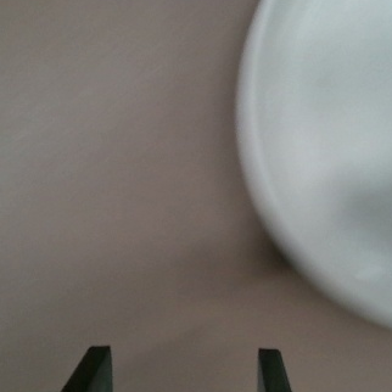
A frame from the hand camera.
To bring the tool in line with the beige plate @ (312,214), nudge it right.
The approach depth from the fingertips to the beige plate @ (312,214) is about 2.0 in.
